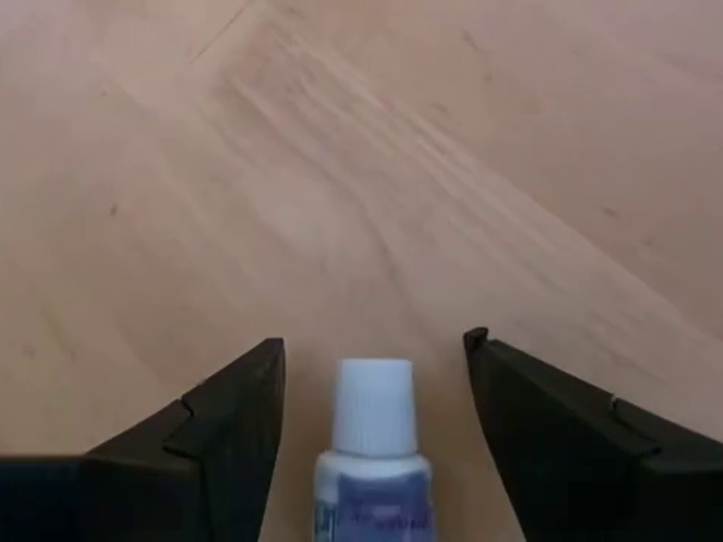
Input: What is the depth value of the thin white tube at pixel column 371, row 437?
Output: I'd estimate 8.4 cm.
Input: How much extra distance from the camera does the spot at column 205, row 158 have compared with the spot at column 424, row 482?
Output: The spot at column 205, row 158 is farther by 2.1 cm.
Input: the camera and the spot at column 264, row 324 less than 4 cm apart? True or false?
Output: false
